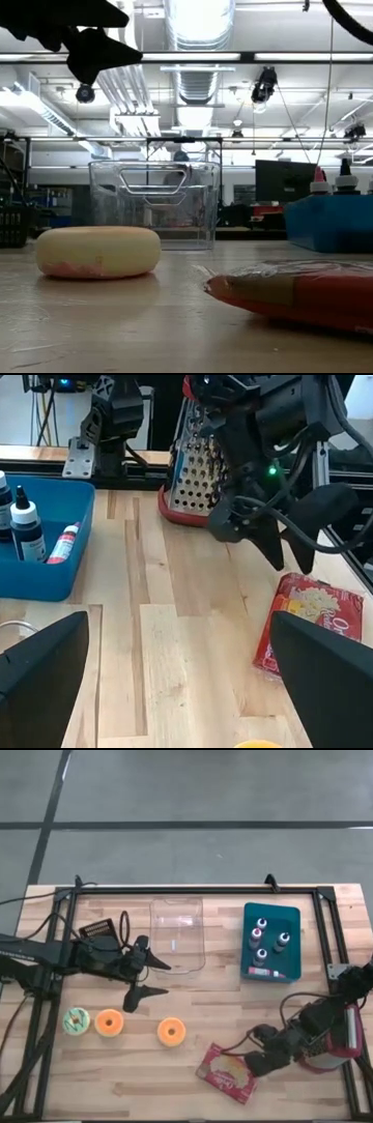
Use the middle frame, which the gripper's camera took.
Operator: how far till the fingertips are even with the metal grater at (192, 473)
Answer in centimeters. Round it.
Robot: 41 centimeters.
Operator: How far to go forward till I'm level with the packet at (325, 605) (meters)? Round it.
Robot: 0.26 meters.
